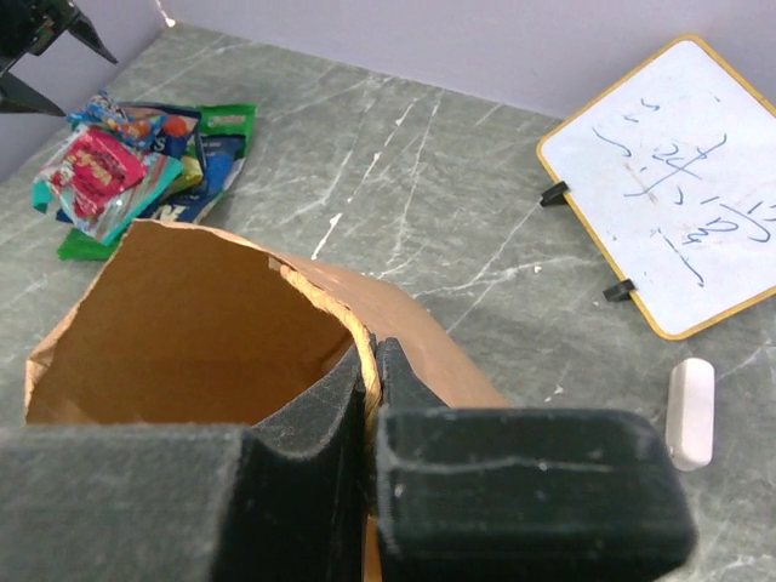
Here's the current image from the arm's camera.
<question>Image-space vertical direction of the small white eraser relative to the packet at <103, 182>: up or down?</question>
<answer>down</answer>
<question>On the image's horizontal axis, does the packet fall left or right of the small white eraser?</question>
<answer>left</answer>
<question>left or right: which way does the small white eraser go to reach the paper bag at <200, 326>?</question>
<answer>left</answer>
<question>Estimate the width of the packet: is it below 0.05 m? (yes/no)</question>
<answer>no</answer>
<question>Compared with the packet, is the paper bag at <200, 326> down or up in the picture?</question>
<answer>down</answer>
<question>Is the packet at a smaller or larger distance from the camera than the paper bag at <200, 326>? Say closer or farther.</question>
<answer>farther</answer>
